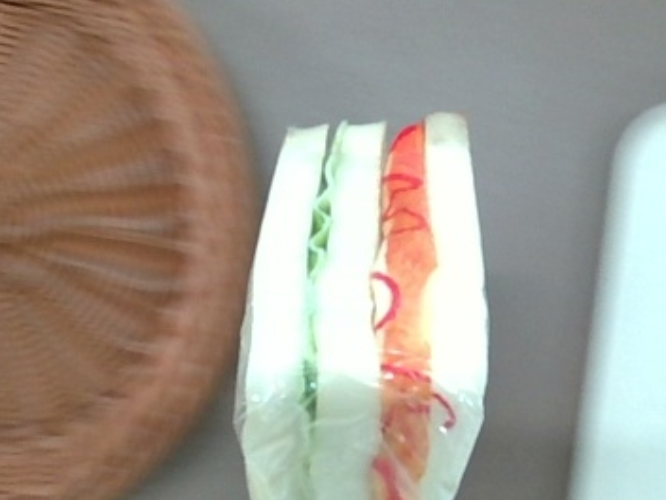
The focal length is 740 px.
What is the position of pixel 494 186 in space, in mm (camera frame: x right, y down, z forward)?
(81, -32, 364)

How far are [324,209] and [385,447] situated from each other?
0.058 meters

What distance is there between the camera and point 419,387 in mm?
129

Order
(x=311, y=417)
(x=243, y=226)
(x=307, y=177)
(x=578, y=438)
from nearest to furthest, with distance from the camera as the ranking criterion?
(x=311, y=417)
(x=307, y=177)
(x=243, y=226)
(x=578, y=438)

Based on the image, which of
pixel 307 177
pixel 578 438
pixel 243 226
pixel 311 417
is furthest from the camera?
pixel 578 438

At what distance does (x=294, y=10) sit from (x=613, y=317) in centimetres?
22.0

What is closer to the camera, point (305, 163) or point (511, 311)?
point (305, 163)

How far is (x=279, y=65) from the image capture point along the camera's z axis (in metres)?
0.376

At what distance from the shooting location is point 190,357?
0.324 meters

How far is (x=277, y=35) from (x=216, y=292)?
0.455ft

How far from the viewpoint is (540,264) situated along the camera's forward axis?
1.183ft

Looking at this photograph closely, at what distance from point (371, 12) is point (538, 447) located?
23.4cm

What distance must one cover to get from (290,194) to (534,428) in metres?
0.244

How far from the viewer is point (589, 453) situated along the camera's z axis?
1.149ft

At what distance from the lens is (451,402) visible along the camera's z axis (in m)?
0.130

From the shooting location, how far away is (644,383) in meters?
0.350

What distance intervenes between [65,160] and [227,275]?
111mm

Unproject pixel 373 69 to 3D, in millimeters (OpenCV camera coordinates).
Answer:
(21, -89, 372)

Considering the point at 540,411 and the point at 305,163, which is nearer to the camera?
the point at 305,163

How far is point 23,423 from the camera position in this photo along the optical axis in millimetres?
366

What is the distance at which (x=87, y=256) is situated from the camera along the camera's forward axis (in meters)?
0.367

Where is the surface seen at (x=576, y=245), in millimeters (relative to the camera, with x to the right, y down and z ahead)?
(122, -2, 359)

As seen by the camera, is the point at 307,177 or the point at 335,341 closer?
the point at 335,341
